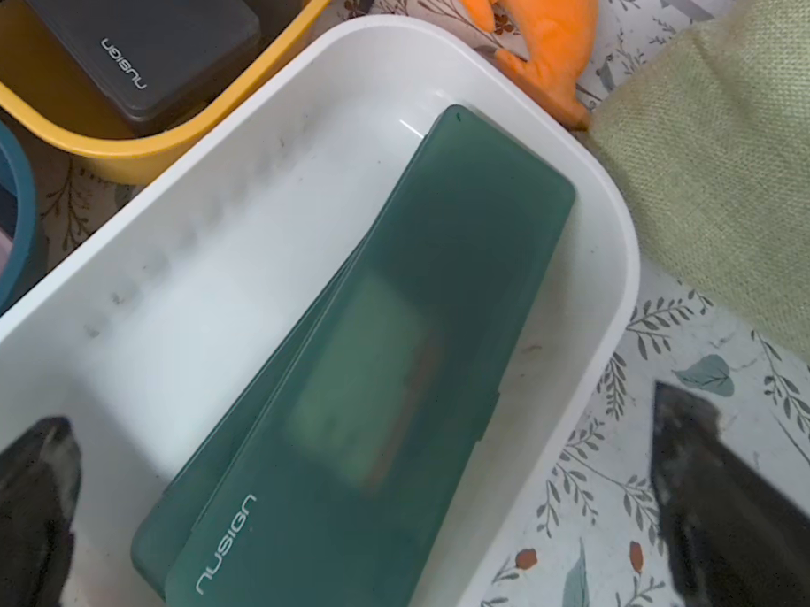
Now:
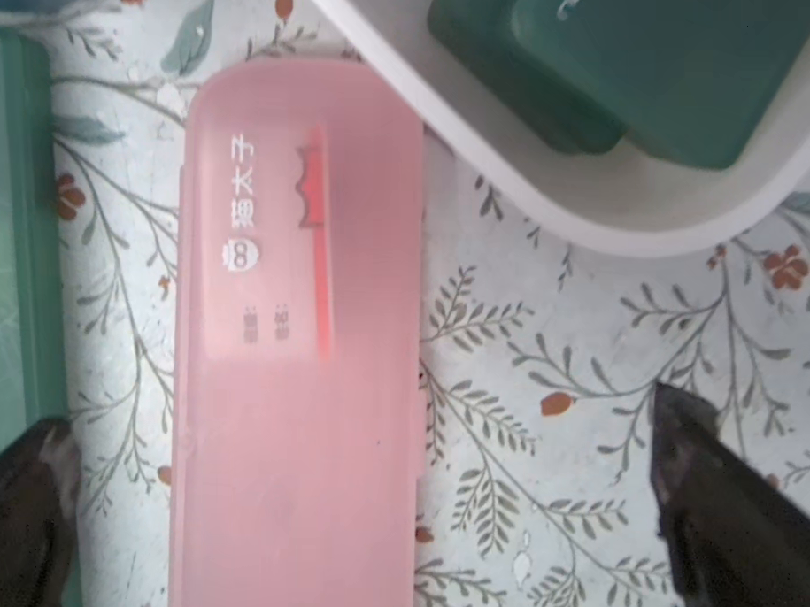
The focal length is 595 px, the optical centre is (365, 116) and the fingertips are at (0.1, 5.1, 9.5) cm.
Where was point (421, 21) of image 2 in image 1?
[125, 549]
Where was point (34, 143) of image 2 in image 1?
out of view
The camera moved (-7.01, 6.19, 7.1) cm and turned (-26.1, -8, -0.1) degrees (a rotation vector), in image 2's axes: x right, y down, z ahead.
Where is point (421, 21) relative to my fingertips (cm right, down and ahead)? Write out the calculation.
In image 1: (125, 549)
Lens distortion: small, but non-square pixels can throw off triangulation
Depth ≈ 19.6 cm
Right of the camera ≈ 1.9 cm
Down from the camera ≈ -2.9 cm
Offset = (right, down, depth) - fingertips = (1.9, -2.9, 19.6) - (0.1, 5.1, 9.5) = (1.8, -8.0, 10.1) cm
Between the fingers? no
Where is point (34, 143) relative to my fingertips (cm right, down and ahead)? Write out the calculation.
In image 1: out of view, so can't triangulate
Depth ≈ 17.9 cm
Right of the camera = (x - centre x) · depth / focal length = (34 - 365) · 17.9 / 595 = -10.0 cm
Down from the camera = (y - centre y) · depth / focal length = (143 - 116) · 17.9 / 595 = 0.8 cm
Offset = (right, down, depth) - fingertips = (-10.0, 0.8, 17.9) - (0.1, 5.1, 9.5) = (-10.1, -4.3, 8.4) cm
Between the fingers? no
